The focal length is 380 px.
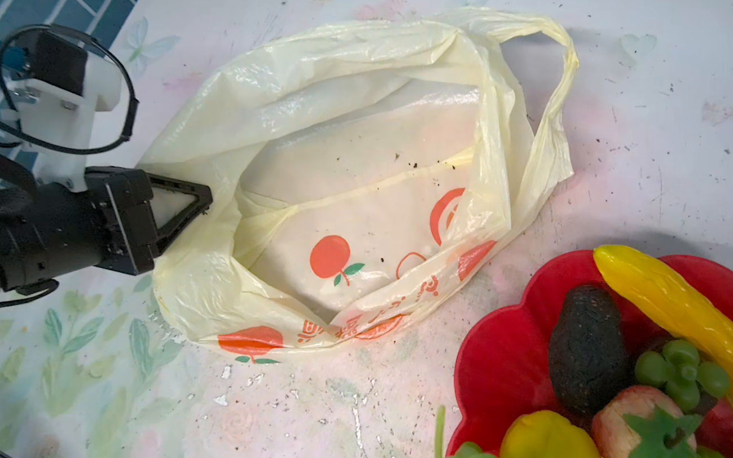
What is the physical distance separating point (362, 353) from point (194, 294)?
0.154 metres

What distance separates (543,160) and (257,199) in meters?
0.315

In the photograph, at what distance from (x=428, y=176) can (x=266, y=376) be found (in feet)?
0.801

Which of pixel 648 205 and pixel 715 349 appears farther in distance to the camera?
pixel 648 205

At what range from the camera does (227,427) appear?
0.372 meters

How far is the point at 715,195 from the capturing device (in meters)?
0.285

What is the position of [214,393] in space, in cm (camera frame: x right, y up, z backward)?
(-14.5, -15.2, -39.1)

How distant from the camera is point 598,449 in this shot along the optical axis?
0.209 metres

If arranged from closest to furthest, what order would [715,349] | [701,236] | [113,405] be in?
[715,349] → [701,236] → [113,405]

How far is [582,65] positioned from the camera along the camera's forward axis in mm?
381

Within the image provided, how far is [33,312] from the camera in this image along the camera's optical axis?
52.3 cm

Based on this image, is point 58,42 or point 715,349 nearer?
point 715,349

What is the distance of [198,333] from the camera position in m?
0.348

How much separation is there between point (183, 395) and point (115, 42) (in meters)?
0.554

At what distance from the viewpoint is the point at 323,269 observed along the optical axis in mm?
396

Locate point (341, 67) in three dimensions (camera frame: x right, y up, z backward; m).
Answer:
(-0.016, 0.111, -0.305)

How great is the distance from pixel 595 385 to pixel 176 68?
0.652m

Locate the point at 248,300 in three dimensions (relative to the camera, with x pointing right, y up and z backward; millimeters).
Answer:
(-103, -62, -365)

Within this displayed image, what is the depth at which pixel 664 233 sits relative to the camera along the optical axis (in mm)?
289

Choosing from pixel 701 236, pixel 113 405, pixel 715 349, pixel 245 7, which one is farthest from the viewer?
pixel 245 7

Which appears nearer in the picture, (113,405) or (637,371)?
(637,371)

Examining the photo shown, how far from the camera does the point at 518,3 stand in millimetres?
444

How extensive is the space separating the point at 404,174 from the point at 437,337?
164mm
